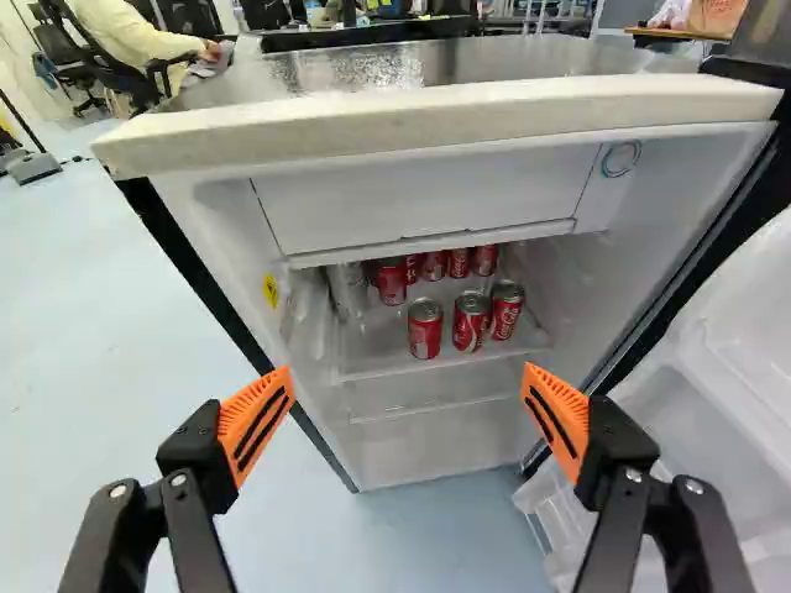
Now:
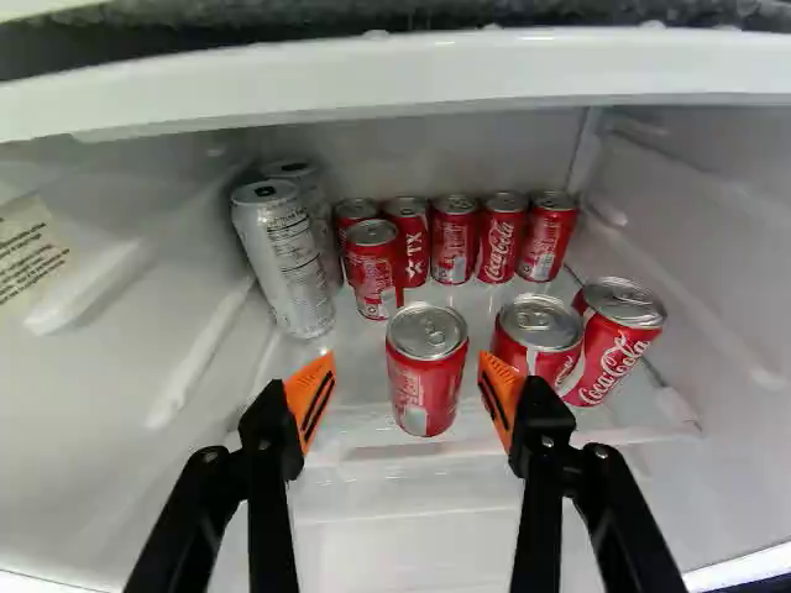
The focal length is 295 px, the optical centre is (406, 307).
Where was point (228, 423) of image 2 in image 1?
[331, 362]
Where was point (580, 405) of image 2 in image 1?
[498, 340]
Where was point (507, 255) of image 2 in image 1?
[464, 264]
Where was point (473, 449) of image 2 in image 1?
[449, 362]
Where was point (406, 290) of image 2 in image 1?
[407, 286]
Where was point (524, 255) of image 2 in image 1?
[474, 261]
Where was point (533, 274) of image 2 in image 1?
[480, 271]
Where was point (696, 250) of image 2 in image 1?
[545, 263]
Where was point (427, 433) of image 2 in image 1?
[427, 356]
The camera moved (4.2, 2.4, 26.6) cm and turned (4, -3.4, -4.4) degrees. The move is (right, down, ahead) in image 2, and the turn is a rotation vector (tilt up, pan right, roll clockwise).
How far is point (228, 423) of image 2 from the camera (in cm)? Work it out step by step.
Match in image 1: (331, 362)
Lens distortion: small
Corrected for the turn = (331, 362) rotated by (-4, 3.4, 4.4) degrees = (344, 377)
Parallax in x = 344 - 228 = 116 px
Pixels from centre = 344 - 406 = -62 px
Depth = (focal length × move right - pixels from centre × move ahead) / parallax = (295 × 4.2 - (-62) × 26.6) / 116 = (1239 - (-1649.2)) / 116 = 2888.2 / 116 = 24.9 cm
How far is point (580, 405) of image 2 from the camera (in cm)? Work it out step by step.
Match in image 1: (498, 340)
Lens distortion: small
Corrected for the turn = (498, 340) rotated by (-4, 3.4, 4.4) degrees = (515, 370)
Parallax in x = 515 - 580 = -65 px
Pixels from centre = 515 - 406 = 109 px
Depth = (focal length × move right - pixels from centre × move ahead) / parallax = (295 × 4.2 - 109 × 26.6) / (-65) = (1239 - 2899.4) / (-65) = -1660.4 / (-65) = 25.5 cm
